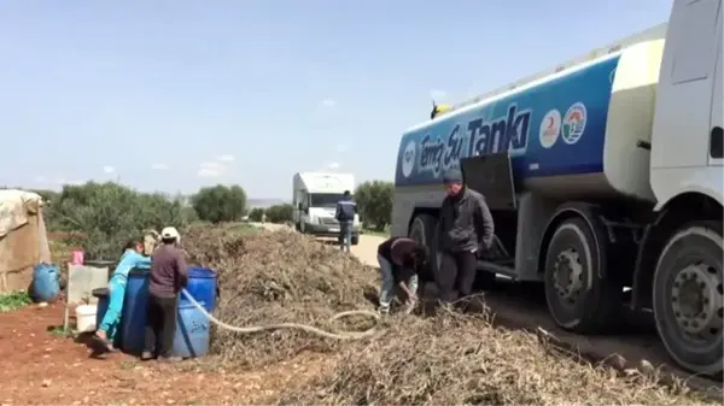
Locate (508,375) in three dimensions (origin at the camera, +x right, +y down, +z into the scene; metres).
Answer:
(0.77, 0.91, 3.82)

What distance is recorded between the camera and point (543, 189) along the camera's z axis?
8617mm

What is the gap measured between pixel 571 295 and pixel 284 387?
378 centimetres

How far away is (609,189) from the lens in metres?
7.32

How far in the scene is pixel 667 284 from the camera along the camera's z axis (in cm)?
625

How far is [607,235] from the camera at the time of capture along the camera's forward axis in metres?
7.39

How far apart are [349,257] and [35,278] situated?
4652mm

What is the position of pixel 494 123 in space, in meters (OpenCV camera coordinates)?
(1.82, -1.10, 9.96)

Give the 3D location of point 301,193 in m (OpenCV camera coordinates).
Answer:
(-2.75, -0.44, 32.66)

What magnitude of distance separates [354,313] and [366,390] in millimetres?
3915

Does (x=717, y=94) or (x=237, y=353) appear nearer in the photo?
(x=717, y=94)

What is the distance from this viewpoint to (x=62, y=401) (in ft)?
18.0

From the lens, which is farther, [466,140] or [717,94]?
[466,140]

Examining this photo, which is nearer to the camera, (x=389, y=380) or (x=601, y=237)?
(x=389, y=380)

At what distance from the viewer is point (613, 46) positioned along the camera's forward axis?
26.3 ft

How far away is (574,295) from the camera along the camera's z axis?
7797 mm

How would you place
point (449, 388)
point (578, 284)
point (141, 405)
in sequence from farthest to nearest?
point (578, 284) → point (141, 405) → point (449, 388)

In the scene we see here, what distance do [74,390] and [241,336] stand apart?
5.66 ft

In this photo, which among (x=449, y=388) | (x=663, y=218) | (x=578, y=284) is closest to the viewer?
(x=449, y=388)

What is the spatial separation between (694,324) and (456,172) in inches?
128

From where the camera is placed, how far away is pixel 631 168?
7078mm

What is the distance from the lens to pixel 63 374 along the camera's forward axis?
6.39m

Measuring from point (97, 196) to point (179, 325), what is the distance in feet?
34.4
